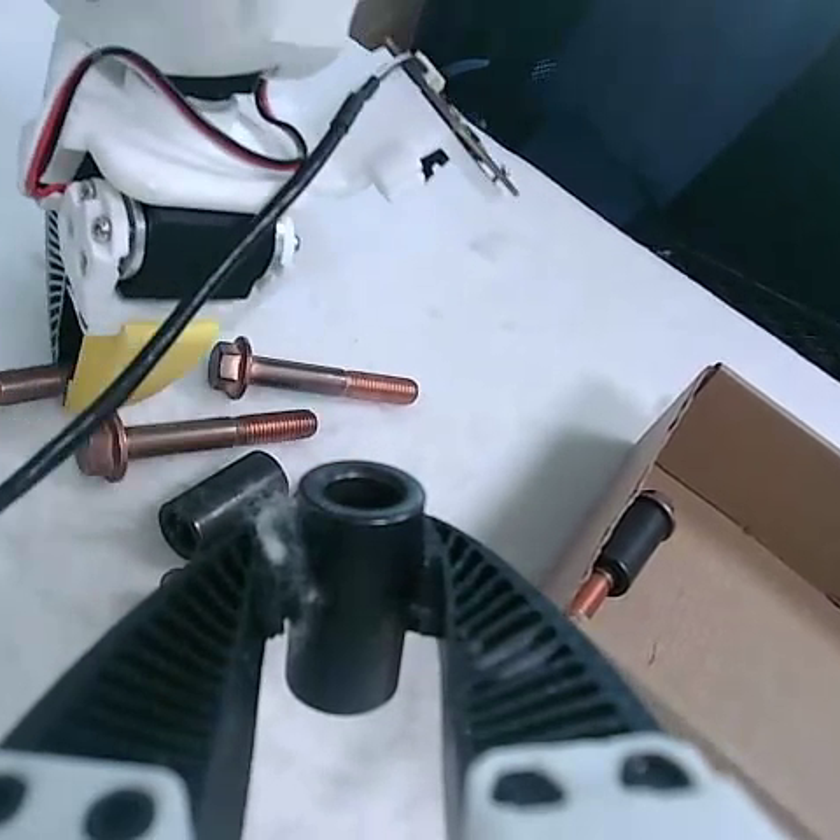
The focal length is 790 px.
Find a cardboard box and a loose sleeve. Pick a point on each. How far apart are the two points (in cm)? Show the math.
Cardboard box: at (800, 578), depth ≈ 29.4 cm
Loose sleeve: at (224, 504), depth ≈ 20.9 cm
Offset in the image plane ≈ 19.8 cm
Depth offset = 29.4 − 20.9 = 8.5 cm
Distance = √(offset in the image plane² + depth offset²) = √(19.8² + 8.5²) = 21.5 cm
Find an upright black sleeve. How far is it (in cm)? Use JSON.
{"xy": [354, 604], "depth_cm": 11.5}
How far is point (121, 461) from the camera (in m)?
0.22
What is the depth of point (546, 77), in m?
0.47
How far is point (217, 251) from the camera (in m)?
0.20
